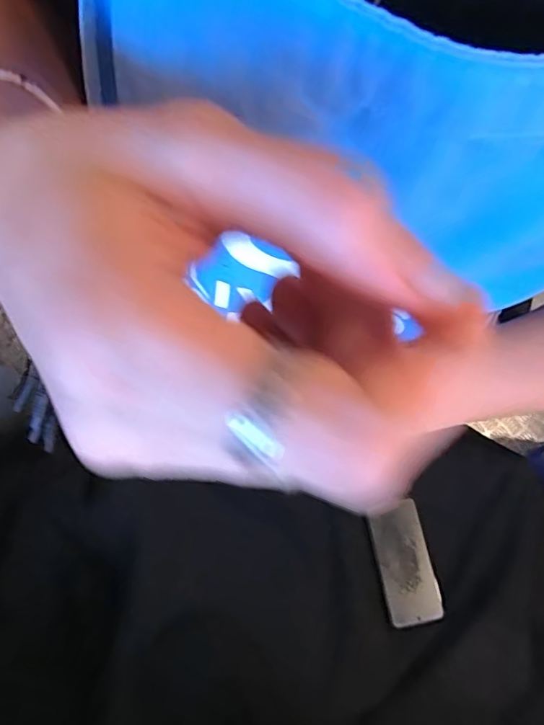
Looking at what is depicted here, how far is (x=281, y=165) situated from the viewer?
9.1 centimetres

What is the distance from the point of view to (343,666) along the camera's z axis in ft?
2.087

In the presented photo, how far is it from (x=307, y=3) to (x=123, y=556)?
2.202 ft

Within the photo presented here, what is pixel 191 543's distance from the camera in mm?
668

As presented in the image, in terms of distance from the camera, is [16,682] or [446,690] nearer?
[446,690]

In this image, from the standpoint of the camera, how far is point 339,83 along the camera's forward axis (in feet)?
0.470

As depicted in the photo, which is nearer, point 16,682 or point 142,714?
point 142,714

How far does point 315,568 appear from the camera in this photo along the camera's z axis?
65.3 centimetres

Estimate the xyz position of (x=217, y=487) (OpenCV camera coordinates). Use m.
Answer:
(-0.074, 0.171, 0.695)

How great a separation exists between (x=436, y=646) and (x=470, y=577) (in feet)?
0.324

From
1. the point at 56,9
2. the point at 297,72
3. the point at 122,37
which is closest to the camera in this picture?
the point at 297,72

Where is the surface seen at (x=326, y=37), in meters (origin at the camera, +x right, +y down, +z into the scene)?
(0.014, -0.085, 0.133)

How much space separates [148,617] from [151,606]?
12 millimetres

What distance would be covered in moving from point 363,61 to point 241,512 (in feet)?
2.000

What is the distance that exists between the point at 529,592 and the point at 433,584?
0.405 feet

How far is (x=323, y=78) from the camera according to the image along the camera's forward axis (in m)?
0.144

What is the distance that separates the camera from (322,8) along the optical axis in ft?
0.417

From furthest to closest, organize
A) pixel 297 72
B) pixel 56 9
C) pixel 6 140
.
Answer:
pixel 56 9
pixel 297 72
pixel 6 140

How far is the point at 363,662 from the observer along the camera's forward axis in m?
0.645

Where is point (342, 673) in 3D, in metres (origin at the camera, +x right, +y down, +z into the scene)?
(0.088, 0.388, 0.634)

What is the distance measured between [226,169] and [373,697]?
2.368ft

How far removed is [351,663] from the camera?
64.0 cm

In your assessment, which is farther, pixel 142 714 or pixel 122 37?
pixel 142 714
